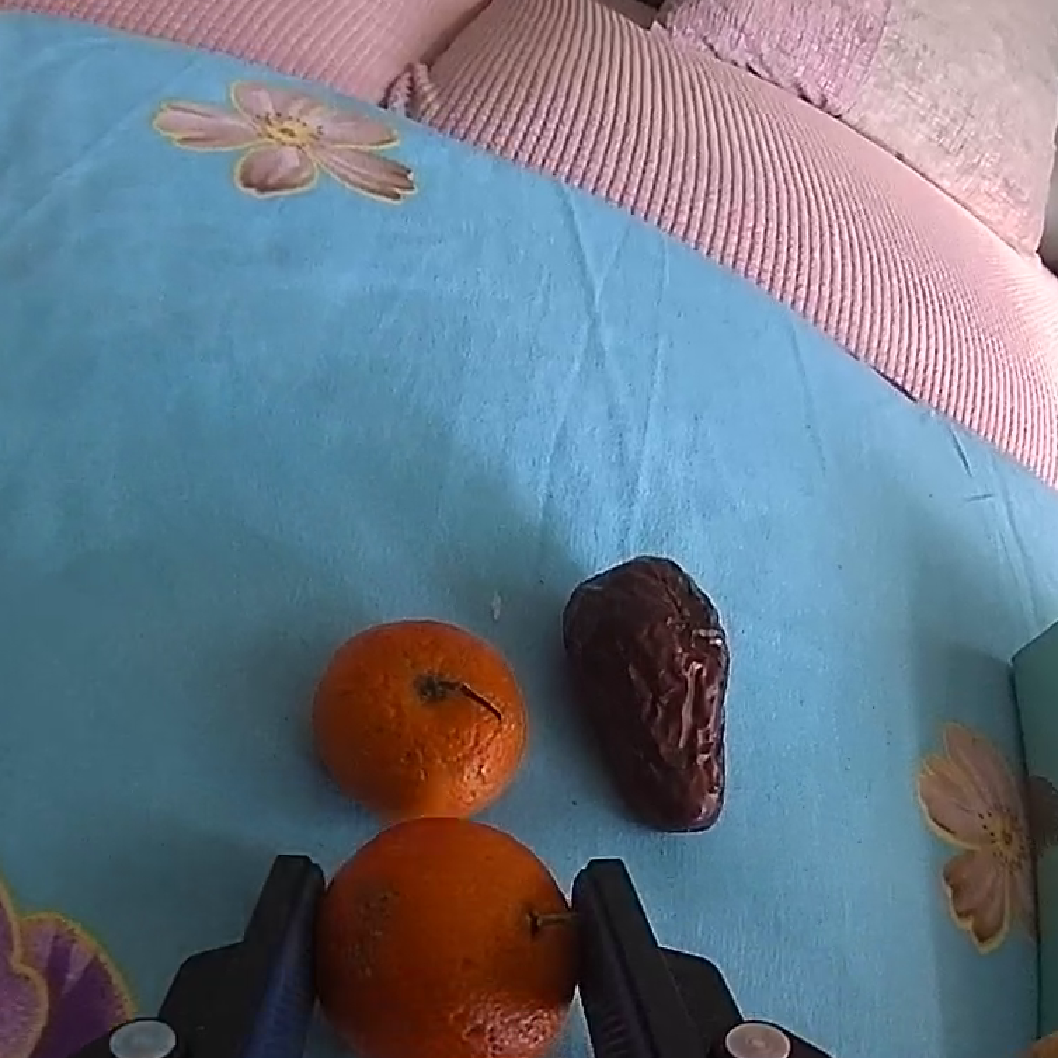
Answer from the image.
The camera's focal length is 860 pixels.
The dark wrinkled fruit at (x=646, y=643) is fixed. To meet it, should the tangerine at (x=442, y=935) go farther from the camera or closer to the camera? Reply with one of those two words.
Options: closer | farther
farther
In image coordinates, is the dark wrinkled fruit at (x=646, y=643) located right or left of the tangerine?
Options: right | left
right
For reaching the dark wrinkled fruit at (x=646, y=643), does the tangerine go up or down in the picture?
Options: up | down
up
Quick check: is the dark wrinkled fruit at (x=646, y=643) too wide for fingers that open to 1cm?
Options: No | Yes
Yes
